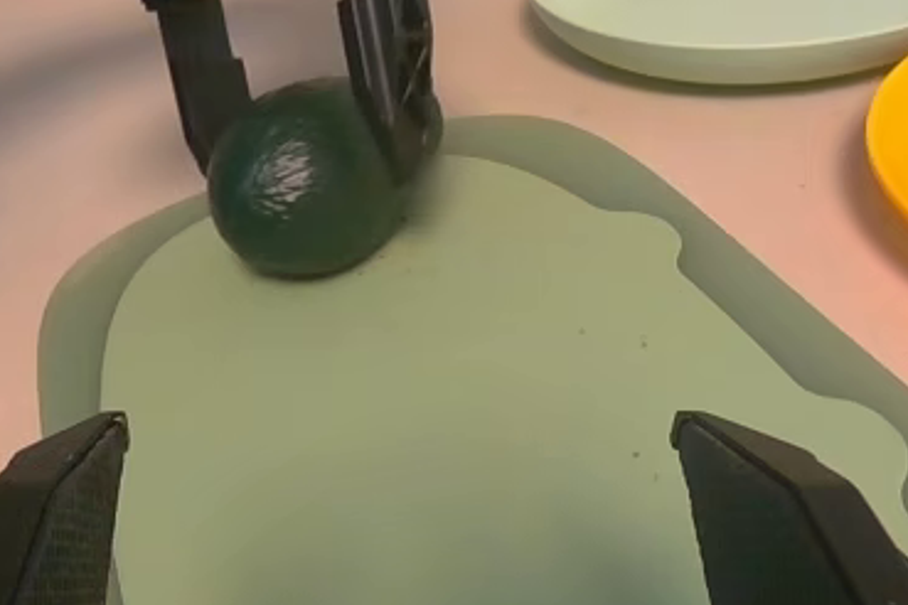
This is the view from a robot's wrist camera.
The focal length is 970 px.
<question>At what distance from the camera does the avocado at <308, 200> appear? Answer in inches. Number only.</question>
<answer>12.2</answer>
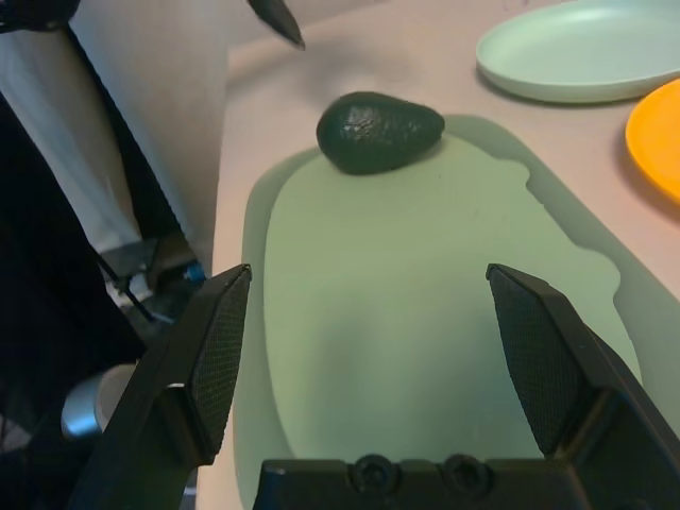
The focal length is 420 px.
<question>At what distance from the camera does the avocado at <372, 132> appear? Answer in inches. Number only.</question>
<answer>12.0</answer>
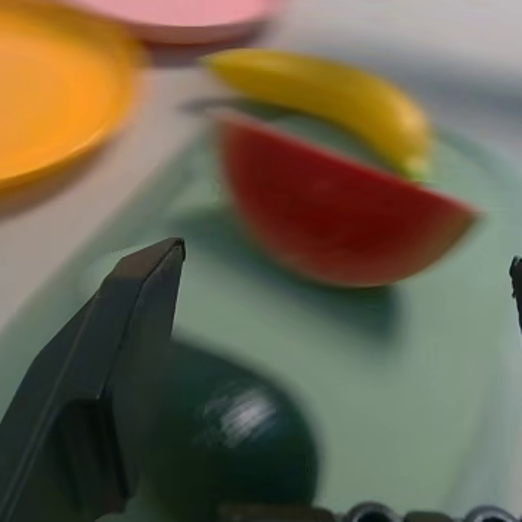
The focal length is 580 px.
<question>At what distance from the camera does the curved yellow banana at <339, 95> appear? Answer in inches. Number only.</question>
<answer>14.4</answer>
